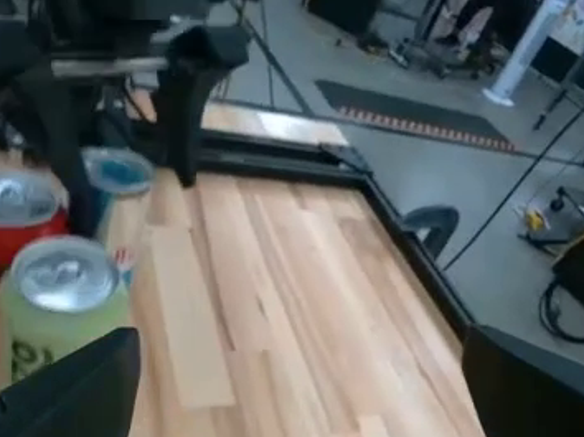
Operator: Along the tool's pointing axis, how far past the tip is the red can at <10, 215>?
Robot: 191 millimeters
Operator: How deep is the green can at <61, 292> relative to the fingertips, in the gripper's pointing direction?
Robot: 146 millimeters
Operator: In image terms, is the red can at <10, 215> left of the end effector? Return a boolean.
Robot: True
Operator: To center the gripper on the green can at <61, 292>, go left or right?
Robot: Left
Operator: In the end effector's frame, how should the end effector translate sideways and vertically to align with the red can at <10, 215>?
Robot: 150 millimeters to the left / 28 millimeters down
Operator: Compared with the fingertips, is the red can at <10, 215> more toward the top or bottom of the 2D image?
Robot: Top
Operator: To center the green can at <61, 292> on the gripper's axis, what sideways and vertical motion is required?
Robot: 109 millimeters to the left / 55 millimeters down
